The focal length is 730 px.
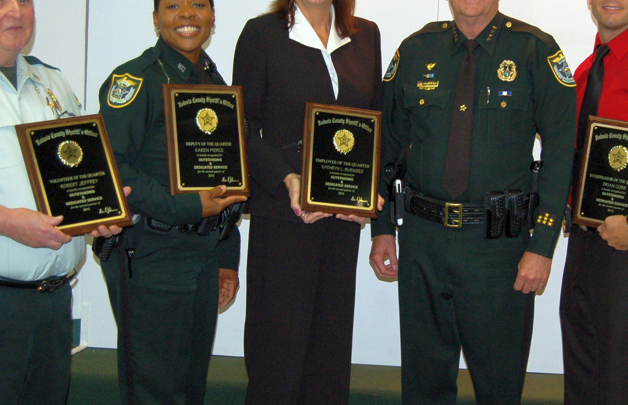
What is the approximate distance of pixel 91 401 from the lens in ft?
11.3

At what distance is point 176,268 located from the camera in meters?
2.37

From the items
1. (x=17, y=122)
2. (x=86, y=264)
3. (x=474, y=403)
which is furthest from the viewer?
(x=86, y=264)

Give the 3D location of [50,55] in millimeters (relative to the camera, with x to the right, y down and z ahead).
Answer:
(-1273, -716, 3664)

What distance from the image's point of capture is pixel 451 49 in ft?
8.13

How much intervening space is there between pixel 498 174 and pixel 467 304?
45 centimetres

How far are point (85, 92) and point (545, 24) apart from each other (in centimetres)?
227

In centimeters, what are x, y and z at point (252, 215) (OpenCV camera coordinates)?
(-21, 4, 253)

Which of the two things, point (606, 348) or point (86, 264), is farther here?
point (86, 264)

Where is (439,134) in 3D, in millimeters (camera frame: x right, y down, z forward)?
(426, -229, 2421)

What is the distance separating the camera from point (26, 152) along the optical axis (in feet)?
6.97

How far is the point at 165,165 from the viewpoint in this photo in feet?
7.84

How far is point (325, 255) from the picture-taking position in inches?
97.2

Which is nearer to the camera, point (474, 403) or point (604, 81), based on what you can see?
point (604, 81)

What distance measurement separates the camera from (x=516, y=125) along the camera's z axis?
2395 mm

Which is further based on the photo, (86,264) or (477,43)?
(86,264)

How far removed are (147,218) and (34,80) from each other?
0.54 metres

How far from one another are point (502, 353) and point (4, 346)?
4.98ft

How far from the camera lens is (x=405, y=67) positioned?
2.55 meters

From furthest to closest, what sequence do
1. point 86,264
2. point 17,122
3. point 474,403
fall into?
point 86,264 > point 474,403 > point 17,122

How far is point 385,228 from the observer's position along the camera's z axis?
8.57 ft

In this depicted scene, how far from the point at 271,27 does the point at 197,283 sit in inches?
34.7

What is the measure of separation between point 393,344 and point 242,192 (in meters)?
1.55
